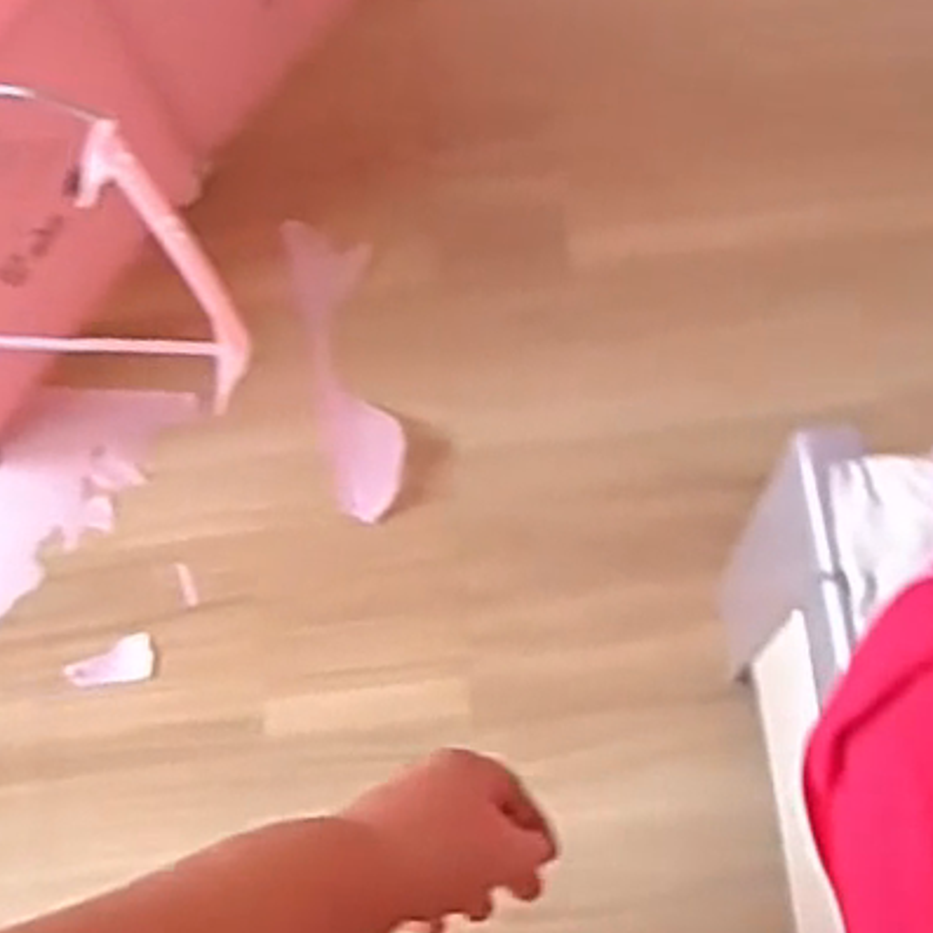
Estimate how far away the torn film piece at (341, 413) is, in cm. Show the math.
Edge pixels: (305, 225), (376, 524)
Real size: about 28.9 cm
Apparent size = sqrt((376 - 305)^2 + (524 - 225)^2) = 307 px
Focal length: about 1410 px
Distance from the camera = focal length * real size / apparent size = 1410 * 28.9 / 307 = 132.7 cm
